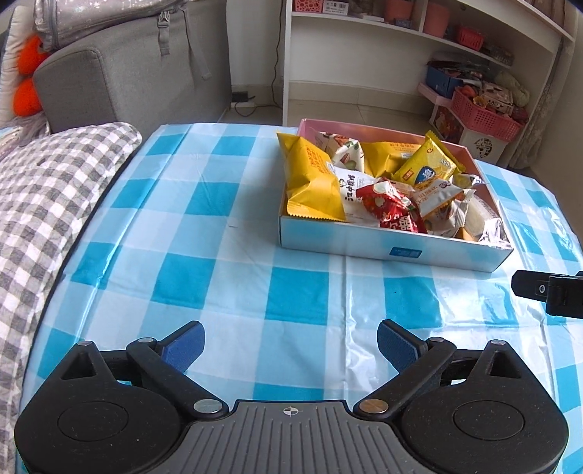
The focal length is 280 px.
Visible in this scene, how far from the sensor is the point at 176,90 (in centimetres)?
58.7

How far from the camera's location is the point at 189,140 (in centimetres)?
40.9

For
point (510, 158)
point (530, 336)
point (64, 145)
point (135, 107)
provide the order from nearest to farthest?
point (530, 336), point (64, 145), point (135, 107), point (510, 158)

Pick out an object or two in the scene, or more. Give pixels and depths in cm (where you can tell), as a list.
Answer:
- grey-checked cushion [38,205]
- grey sofa [132,69]: 39.1 cm
- yellow chip bag [427,166]: 31.0 cm
- blue-checked tablecloth [223,228]: 30.4 cm
- shallow cardboard box [397,248]: 26.5 cm

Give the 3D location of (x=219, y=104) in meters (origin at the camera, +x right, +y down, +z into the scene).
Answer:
(-0.270, -0.502, 0.961)

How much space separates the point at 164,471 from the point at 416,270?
0.284 meters

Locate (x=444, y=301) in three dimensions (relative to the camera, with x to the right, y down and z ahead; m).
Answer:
(0.155, 0.063, 0.251)

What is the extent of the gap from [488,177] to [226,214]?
43.4 cm

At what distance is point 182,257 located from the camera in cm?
27.8

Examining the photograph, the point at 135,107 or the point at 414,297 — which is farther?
the point at 135,107

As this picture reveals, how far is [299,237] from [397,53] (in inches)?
48.74

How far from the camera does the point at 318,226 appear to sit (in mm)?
260

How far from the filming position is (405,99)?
1215 mm

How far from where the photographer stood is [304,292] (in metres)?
0.261

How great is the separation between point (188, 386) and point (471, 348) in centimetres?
26.2

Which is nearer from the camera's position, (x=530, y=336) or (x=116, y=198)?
(x=530, y=336)

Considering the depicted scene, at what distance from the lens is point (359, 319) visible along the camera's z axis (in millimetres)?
245

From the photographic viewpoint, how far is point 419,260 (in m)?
0.274
